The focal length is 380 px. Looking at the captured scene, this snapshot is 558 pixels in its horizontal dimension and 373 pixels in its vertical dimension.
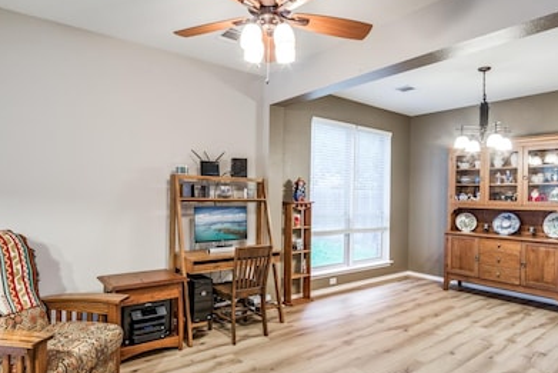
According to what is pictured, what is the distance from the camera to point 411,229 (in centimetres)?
641

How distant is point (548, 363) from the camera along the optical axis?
3108 mm

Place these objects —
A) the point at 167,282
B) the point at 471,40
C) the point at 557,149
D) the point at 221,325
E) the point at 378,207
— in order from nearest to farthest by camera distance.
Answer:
the point at 471,40 < the point at 167,282 < the point at 221,325 < the point at 557,149 < the point at 378,207

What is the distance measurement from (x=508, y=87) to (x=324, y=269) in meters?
3.32

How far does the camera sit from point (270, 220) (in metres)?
4.28

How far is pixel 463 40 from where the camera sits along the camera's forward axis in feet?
8.47

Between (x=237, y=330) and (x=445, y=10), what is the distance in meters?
3.24

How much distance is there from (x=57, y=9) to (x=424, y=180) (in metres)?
5.48

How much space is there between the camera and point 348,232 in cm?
558

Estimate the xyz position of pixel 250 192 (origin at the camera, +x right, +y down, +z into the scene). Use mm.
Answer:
(-339, 72, 4379)

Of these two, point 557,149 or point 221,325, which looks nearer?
point 221,325

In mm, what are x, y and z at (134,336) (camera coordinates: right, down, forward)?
(-1165, 1211, 2972)

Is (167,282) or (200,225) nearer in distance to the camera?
(167,282)

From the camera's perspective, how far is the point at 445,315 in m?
4.30

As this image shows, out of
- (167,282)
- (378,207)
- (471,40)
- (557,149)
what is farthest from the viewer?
(378,207)

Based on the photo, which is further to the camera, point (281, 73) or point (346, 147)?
point (346, 147)

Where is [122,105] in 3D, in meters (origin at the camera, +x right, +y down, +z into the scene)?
(-1.47, -0.76, 3.50)

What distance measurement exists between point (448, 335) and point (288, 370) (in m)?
1.78

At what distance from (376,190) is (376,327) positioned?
2.67 meters

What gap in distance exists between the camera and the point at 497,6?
2440 millimetres

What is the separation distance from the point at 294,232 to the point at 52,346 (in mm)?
3071

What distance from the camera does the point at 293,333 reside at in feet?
11.9

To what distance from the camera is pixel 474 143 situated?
4516 millimetres
